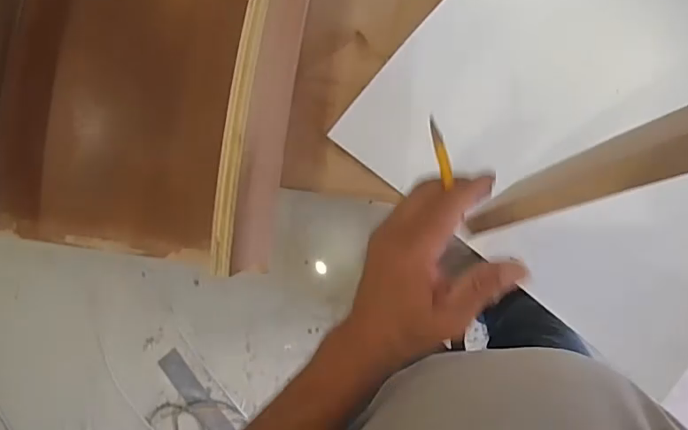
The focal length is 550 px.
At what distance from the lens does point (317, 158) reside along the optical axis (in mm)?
598

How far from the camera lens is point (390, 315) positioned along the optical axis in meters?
0.354

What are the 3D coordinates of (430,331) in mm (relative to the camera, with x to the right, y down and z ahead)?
(56, 76, 346)

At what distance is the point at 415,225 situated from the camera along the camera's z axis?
36.4cm

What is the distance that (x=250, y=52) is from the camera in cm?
43.9

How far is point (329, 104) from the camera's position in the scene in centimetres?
59.2

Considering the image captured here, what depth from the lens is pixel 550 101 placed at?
55.5cm

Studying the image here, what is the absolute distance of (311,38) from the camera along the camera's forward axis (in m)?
0.585

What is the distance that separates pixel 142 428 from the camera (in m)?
1.440

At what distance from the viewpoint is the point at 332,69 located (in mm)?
588
